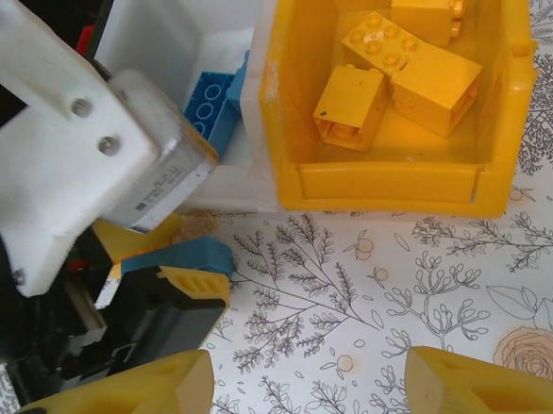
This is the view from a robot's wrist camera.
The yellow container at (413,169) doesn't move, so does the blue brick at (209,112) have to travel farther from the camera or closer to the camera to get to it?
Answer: Closer.
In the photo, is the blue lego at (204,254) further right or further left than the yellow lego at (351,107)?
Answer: Left.
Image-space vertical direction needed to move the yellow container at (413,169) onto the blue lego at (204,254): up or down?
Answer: Down.
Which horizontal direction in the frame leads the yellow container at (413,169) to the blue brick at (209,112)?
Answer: Left.
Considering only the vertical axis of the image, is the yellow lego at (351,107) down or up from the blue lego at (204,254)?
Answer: Up.
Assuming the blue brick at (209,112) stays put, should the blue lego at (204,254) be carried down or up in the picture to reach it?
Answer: Up.
